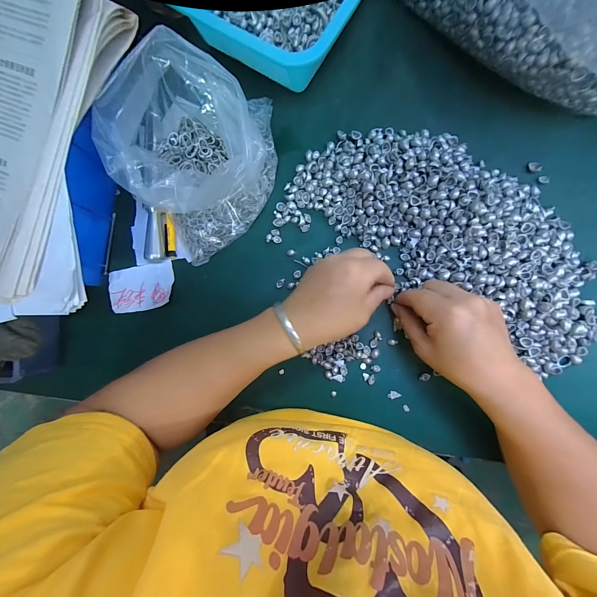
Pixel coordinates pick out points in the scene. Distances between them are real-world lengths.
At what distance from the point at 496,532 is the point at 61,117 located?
0.428 meters

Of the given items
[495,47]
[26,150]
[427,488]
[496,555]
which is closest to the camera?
[496,555]

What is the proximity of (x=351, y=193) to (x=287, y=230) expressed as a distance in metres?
0.083

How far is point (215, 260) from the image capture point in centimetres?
32.0

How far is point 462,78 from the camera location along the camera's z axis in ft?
1.071

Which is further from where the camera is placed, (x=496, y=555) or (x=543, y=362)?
(x=543, y=362)

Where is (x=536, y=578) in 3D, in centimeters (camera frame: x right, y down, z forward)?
(12.8, 15.0, 14.8)

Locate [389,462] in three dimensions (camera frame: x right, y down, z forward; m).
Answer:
(0.070, 0.126, 0.211)

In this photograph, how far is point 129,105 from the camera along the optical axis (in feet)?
0.863

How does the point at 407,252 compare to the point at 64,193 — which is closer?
the point at 64,193

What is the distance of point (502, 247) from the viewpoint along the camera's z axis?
279mm

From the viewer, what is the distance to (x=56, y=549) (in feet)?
0.414

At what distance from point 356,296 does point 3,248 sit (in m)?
0.289

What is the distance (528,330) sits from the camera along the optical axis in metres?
0.282

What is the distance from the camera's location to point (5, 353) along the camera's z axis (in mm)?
261

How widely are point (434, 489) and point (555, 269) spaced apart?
0.250 meters

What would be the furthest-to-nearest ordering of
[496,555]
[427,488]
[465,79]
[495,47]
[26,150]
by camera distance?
[465,79]
[495,47]
[26,150]
[427,488]
[496,555]

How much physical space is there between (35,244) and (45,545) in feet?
0.700

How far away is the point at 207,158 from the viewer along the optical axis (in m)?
0.290

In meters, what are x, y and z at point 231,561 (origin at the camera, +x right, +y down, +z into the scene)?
(-0.031, 0.124, 0.129)

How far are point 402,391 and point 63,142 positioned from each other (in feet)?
1.264

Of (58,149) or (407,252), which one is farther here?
(407,252)

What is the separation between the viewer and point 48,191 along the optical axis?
8.75 inches
